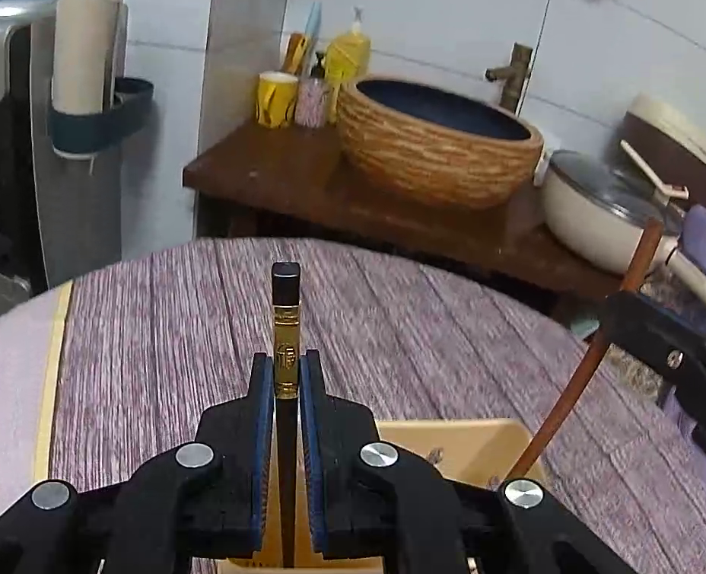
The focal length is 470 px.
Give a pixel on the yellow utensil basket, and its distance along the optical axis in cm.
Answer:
(446, 437), 21.1 cm

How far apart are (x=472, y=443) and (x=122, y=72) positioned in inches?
31.10

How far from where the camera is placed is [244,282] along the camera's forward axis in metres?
0.493

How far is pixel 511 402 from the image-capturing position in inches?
17.43

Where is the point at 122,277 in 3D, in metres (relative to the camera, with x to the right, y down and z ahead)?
(-0.240, -0.007, 0.448)

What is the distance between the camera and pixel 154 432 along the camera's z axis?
32.3cm

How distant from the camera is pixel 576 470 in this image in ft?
1.263

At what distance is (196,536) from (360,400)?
0.348 meters

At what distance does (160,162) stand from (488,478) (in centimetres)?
76.7

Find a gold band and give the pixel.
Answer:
(286, 323)

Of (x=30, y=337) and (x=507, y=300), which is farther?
(x=507, y=300)

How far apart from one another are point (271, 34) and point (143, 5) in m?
0.349

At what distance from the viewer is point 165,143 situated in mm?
750

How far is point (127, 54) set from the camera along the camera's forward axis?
66.1cm

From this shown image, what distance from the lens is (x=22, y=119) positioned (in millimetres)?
477

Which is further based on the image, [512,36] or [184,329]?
[512,36]

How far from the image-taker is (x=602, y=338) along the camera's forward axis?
0.154 meters

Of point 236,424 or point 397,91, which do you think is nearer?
point 236,424

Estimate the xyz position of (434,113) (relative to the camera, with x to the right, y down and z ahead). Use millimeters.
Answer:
(180, -359, 924)
